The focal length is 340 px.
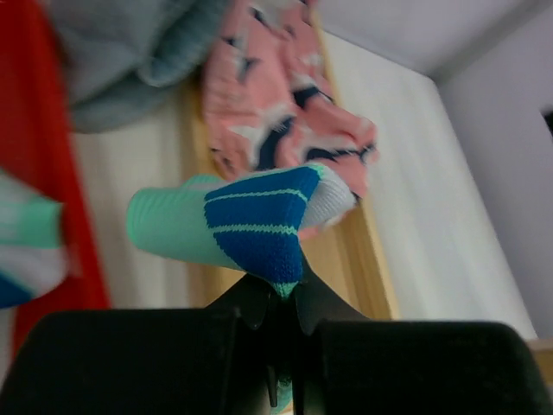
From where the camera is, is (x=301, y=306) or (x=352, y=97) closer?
(x=301, y=306)

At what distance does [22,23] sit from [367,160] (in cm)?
40.6

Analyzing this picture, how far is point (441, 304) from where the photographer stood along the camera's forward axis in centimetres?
53.0

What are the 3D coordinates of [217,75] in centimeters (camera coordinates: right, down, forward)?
(-5.9, -12.3, 31.1)

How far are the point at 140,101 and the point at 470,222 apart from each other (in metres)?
0.641

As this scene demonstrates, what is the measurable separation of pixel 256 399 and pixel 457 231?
672 mm

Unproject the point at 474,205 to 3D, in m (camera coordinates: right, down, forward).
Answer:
(0.415, -0.006, 0.716)

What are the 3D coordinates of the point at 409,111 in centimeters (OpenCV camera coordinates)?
(27.7, -20.7, 72.2)

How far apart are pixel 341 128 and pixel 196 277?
282 millimetres

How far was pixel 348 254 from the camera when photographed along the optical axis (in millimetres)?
442

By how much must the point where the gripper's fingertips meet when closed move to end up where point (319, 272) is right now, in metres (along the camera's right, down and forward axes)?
(0.046, 0.061, 0.268)

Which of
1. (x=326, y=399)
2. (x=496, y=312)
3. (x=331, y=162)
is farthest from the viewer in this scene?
(x=496, y=312)

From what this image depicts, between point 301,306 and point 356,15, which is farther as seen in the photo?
point 356,15

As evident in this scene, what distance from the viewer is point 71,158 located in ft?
0.797

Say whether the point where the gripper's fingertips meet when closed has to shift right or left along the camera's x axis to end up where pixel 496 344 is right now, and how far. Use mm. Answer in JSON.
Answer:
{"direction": "right", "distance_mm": 19}

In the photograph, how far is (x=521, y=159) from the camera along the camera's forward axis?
72.9cm

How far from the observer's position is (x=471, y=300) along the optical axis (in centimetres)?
57.8

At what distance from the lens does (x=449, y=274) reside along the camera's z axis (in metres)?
0.573

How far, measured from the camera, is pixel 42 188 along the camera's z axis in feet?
0.876

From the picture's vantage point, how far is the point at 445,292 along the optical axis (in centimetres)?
54.8

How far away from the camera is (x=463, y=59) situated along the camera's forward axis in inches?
32.87

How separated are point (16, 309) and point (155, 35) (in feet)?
0.773

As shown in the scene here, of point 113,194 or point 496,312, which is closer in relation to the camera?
point 113,194

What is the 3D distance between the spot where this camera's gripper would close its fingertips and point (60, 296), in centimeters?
20.1

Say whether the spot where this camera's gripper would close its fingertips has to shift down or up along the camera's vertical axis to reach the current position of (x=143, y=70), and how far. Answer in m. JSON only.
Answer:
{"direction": "up", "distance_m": 0.137}

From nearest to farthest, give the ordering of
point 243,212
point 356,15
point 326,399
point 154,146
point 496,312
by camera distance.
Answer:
point 326,399, point 243,212, point 154,146, point 496,312, point 356,15

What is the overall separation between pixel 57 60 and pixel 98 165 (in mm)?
96
